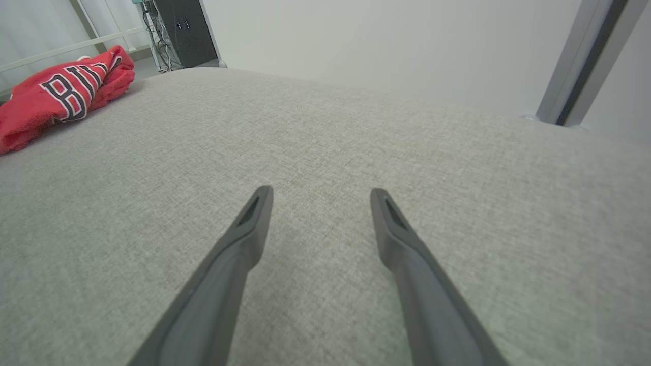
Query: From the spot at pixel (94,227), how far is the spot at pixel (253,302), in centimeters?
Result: 10.6
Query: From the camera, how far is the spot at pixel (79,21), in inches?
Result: 83.6
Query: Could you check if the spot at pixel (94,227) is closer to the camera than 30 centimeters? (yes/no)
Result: yes
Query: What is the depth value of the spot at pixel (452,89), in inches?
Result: 18.8
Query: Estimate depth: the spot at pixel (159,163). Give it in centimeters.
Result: 17.1
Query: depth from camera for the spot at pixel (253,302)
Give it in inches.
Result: 3.5
